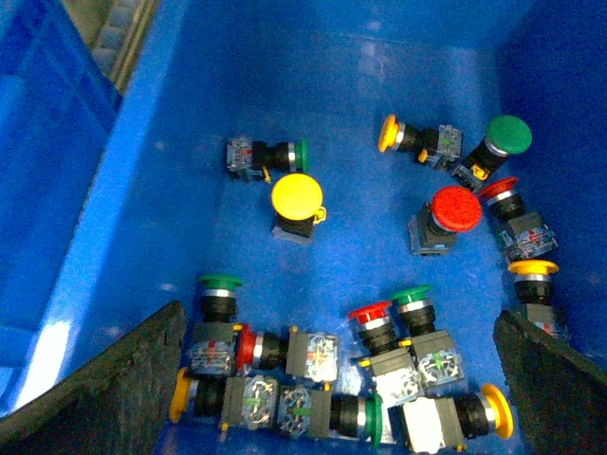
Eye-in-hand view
the yellow button at [296, 193] distance along gripper axis (mm): 187
left/right shift for the red cap at [456, 208] (mm; positive means right): 102
forward distance from the jaw tips along the approach axis to the blue bin at [272, 71] (mm): 364
